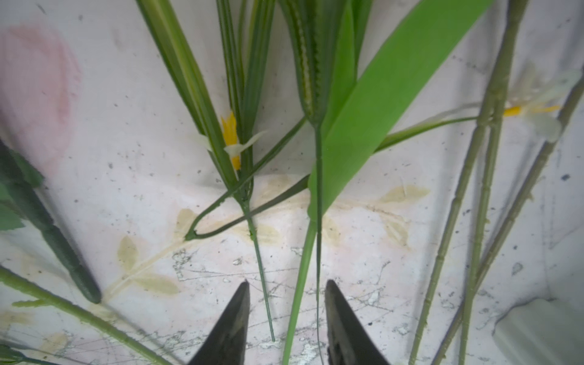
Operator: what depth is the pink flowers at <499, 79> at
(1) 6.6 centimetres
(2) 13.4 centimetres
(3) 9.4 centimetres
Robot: (3) 9.4 centimetres
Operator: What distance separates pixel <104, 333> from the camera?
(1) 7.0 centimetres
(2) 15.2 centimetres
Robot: (2) 15.2 centimetres
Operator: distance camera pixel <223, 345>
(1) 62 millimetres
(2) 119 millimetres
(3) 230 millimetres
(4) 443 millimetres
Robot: (1) 62 millimetres
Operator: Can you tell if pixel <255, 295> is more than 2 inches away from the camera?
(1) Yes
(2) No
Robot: (1) Yes
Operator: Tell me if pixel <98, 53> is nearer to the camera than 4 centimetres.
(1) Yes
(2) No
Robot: (2) No
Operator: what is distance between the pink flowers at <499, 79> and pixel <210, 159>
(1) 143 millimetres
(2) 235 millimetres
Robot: (1) 143 millimetres
